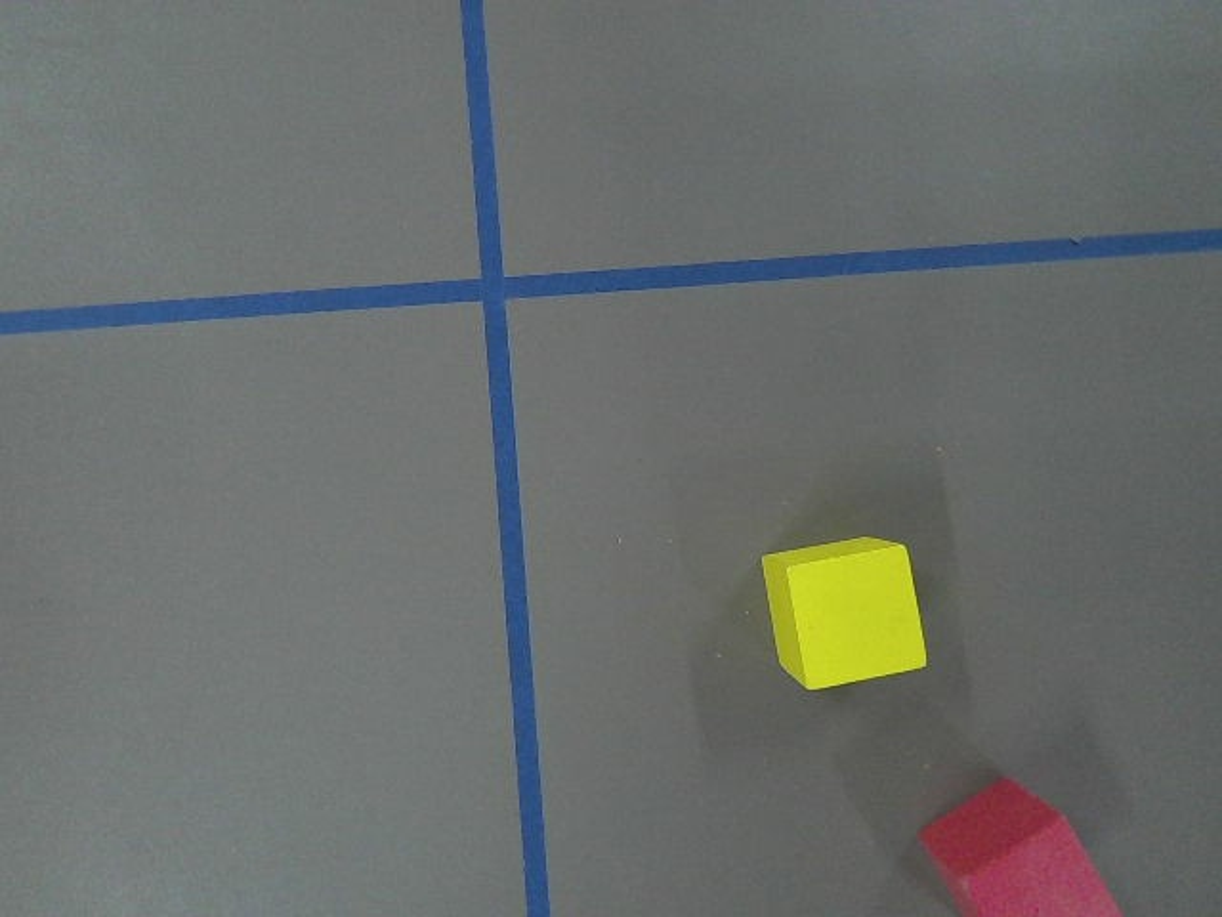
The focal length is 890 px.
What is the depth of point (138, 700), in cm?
39.0
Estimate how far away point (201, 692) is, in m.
0.391
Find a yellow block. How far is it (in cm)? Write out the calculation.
Location: (842, 597)
Endpoints: (774, 625), (915, 599)
Apparent size = √((915 - 774)² + (625 - 599)²) = 143 px
Physical size ≈ 5.9 cm
Depth = focal length × physical size / apparent size = 890 × 5.9 / 143 = 36.7 cm
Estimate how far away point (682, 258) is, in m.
0.402
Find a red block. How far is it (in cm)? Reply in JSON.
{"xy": [1007, 854], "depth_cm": 35.1}
